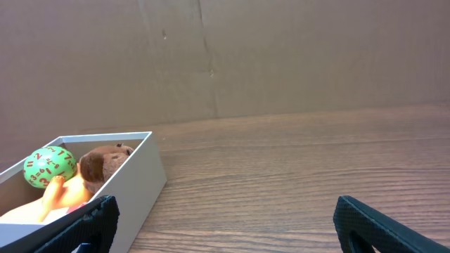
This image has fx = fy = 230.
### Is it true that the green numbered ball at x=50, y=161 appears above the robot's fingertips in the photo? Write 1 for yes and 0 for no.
1

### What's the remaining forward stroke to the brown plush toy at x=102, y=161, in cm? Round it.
19 centimetres

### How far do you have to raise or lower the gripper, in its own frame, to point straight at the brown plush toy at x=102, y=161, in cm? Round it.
10 centimetres down

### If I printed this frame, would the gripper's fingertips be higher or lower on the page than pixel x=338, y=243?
higher

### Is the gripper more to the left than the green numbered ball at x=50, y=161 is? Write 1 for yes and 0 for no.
0

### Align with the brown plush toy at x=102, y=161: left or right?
left

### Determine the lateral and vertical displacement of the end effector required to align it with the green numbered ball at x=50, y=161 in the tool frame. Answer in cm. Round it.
26 centimetres left, 12 centimetres down

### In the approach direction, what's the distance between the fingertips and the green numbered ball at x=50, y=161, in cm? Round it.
21 centimetres

